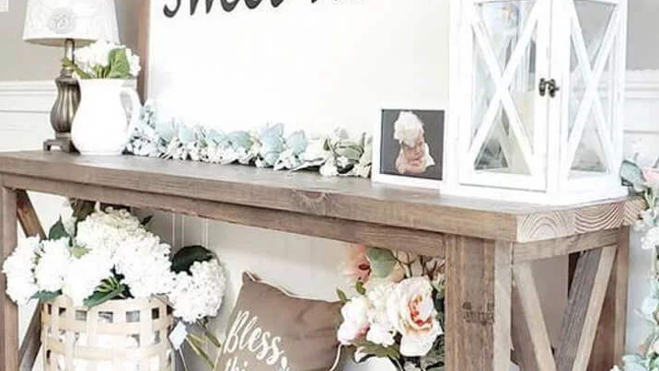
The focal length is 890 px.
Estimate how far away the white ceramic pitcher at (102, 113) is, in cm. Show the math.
Opposite edges: (105, 79), (105, 156)
Real size ≈ 17.4 cm
Apparent size = 156 - 79 = 77 px
Depth = focal length · real size / apparent size = 890 · 17.4 / 77 = 201.1 cm
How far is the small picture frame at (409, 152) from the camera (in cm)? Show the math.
Opposite edges: (408, 108), (408, 185)
Real size ≈ 11.9 cm
Apparent size = 185 - 108 = 77 px
Depth = focal length · real size / apparent size = 890 · 11.9 / 77 = 137.5 cm
